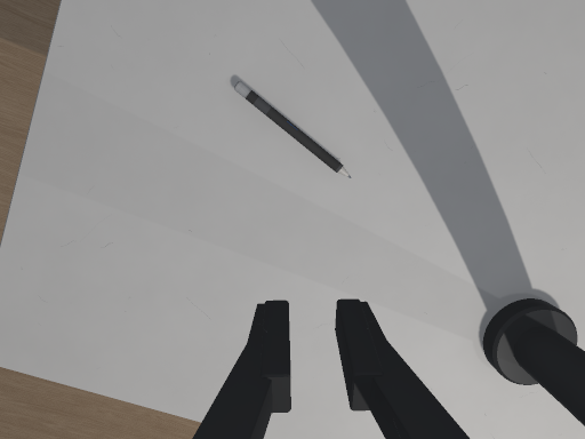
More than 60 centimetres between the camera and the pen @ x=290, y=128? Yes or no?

no

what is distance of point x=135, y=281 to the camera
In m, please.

0.350 metres

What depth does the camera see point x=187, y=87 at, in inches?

12.4 inches

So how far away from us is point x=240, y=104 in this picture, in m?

0.322 metres

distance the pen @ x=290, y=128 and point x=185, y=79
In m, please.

0.099 metres

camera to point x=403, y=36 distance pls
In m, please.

0.319 metres

